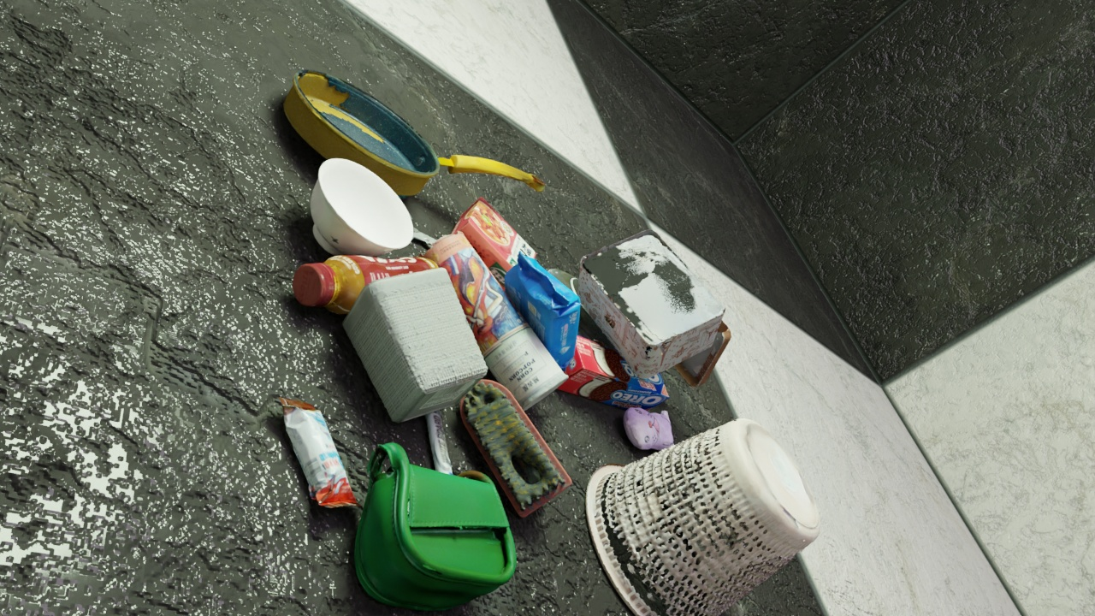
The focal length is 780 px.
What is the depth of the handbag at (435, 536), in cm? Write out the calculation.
Endpoints: (398, 444), (398, 607)
True size ≈ 13.3 cm
Size in pixels = 607 - 444 = 163 px
Distance from the camera = focal length · true size / size in pixels = 780 · 13.3 / 163 = 63.6 cm
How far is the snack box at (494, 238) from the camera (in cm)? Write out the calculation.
Endpoints: (476, 200), (534, 258)
True size ≈ 10.9 cm
Size in pixels = √((534 - 476)² + (258 - 200)²) = 82 px
Distance from the camera = focal length · true size / size in pixels = 780 · 10.9 / 82 = 103.7 cm
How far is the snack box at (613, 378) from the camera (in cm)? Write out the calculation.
Endpoints: (570, 362), (667, 399)
True size ≈ 14.2 cm
Size in pixels = √((667 - 570)² + (399 - 362)²) = 104 px
Distance from the camera = focal length · true size / size in pixels = 780 · 14.2 / 104 = 106.5 cm
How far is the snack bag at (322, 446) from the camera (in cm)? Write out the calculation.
Endpoints: (295, 400), (337, 507)
True size ≈ 9.3 cm
Size in pixels = √((337 - 295)² + (507 - 400)²) = 115 px
Distance from the camera = focal length · true size / size in pixels = 780 · 9.3 / 115 = 63.1 cm
